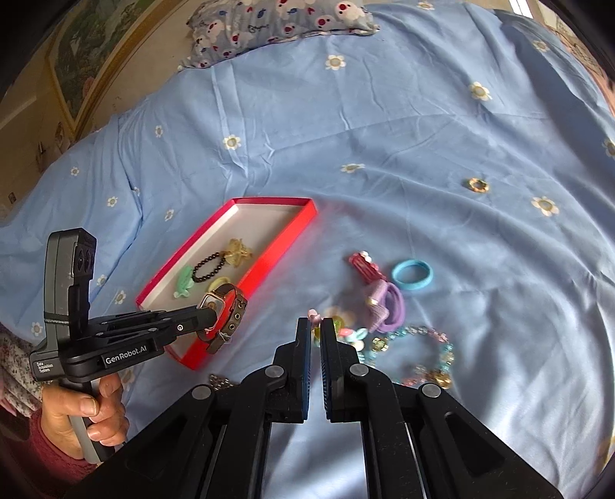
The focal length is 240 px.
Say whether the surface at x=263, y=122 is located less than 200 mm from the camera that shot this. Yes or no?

no

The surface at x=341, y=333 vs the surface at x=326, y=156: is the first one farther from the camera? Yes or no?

no

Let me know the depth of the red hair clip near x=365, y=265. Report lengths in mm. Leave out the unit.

241

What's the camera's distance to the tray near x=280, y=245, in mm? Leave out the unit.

306

